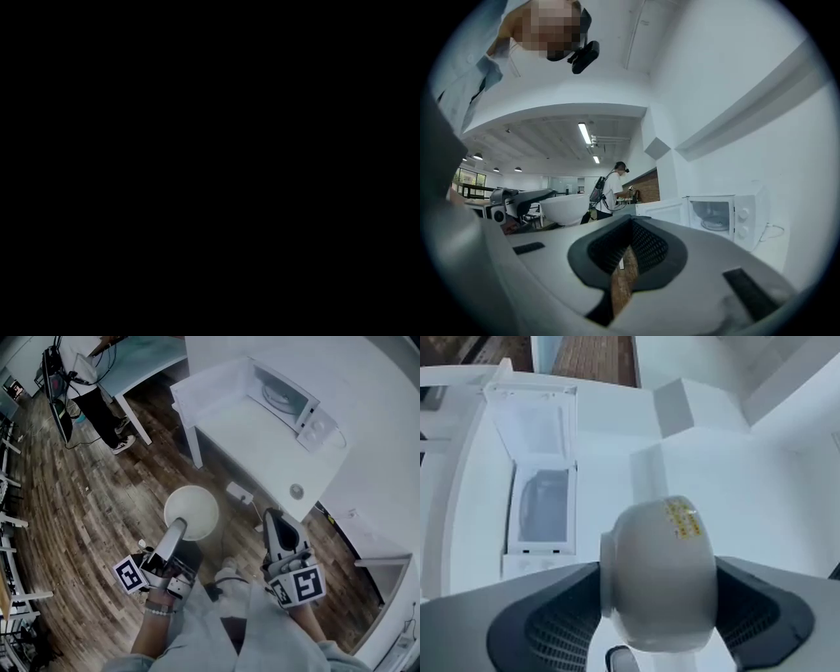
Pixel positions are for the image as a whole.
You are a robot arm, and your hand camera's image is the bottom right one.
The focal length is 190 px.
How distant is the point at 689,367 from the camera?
1399mm

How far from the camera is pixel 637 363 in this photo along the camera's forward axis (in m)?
1.23

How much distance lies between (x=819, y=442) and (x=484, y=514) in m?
2.31

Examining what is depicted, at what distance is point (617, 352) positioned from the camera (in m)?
1.37

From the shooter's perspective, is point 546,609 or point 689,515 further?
point 689,515

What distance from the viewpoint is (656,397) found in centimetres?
107.5

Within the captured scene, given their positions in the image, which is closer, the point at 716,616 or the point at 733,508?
the point at 716,616

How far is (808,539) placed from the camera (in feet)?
3.88

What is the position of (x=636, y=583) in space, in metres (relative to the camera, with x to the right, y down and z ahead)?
(0.003, 0.040, 0.096)

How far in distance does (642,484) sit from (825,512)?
167.2cm

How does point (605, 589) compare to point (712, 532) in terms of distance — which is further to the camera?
point (712, 532)

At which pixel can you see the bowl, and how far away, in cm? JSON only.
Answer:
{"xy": [660, 576], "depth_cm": 9.3}

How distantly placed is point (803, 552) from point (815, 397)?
3.717 feet

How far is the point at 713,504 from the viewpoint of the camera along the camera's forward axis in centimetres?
101.5

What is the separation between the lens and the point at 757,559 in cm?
100.0

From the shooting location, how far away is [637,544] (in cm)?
10.0

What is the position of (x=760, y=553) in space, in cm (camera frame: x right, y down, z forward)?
(77.8, 33.5, 101.8)

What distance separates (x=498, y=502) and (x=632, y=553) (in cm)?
63.1
